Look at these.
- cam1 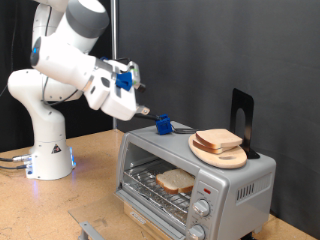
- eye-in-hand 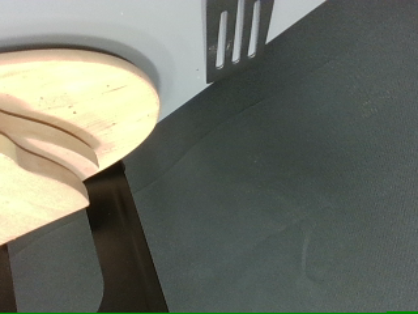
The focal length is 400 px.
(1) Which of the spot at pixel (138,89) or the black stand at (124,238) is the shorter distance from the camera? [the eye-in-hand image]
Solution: The spot at pixel (138,89).
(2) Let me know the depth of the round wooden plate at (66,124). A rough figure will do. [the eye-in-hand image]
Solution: 23 cm.
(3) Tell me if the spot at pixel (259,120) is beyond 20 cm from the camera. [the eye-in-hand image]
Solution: Yes.
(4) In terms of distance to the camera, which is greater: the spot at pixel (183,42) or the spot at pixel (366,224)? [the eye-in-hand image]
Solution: The spot at pixel (366,224).
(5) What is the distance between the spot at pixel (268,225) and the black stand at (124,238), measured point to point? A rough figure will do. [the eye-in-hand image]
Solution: 16 cm.
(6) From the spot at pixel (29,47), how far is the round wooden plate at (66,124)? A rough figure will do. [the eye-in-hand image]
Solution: 5 cm.
